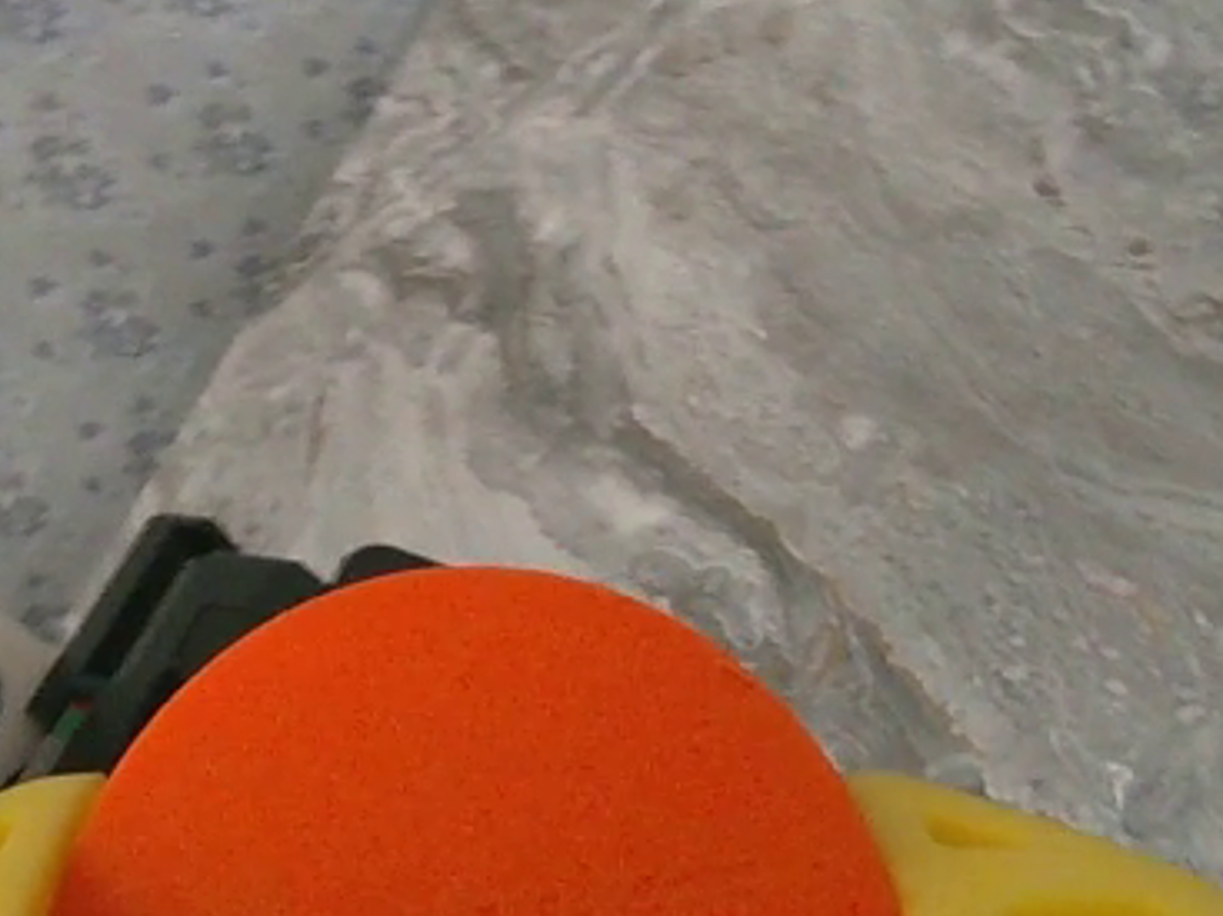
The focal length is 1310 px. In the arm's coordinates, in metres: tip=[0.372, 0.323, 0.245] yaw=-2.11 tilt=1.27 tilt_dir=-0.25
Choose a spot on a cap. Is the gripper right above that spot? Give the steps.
Cap: pixel (478, 891)
Where the gripper would land: (465, 850)
Error right in the image ≈ 0.016 m
Error up in the image ≈ -0.010 m
Image right, in the arm's axes = (cos(yaw), sin(yaw)) = (cos(-2.11), sin(-2.11)) = (-0.513, -0.858)
Image up, in the arm's axes = (-sin(yaw), cos(yaw)) = (0.858, -0.513)
Move = error right × image right + error up × image up = 0.016 × (-0.513, -0.858) + (-0.010) × (0.858, -0.513) = (-0.017, -0.009) m
Target = tip + move = (0.372, 0.323) + (-0.017, -0.009) = (0.355, 0.314) m
Distance to move = √((-0.017)² + (-0.009)²) = 0.019 m
Lined up (within 0.02 m)? 0.019 < 0.02, so yes
